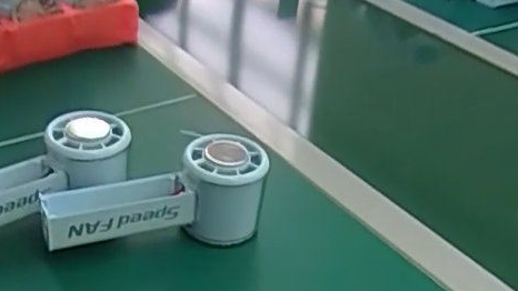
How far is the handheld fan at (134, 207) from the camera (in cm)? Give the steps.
Endpoints: (38, 197), (264, 189)
Real size ≈ 15.2 cm
Size in pixels = √((264 − 38)² + (197 − 189)²) = 226 px
Focal length ≈ 680 px
Depth = focal length × real size / size in pixels = 680 × 15.2 / 226 = 45.7 cm
